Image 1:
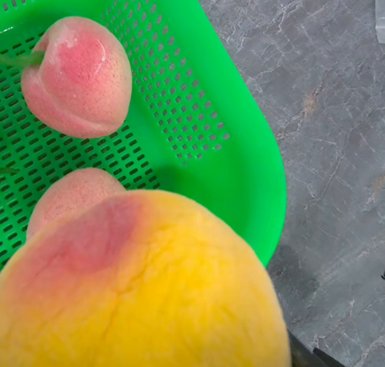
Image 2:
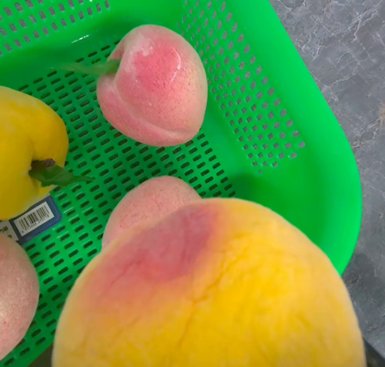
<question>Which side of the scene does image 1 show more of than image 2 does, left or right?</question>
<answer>Right.</answer>
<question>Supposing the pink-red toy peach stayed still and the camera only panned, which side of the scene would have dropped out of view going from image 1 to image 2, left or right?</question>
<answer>Right.</answer>
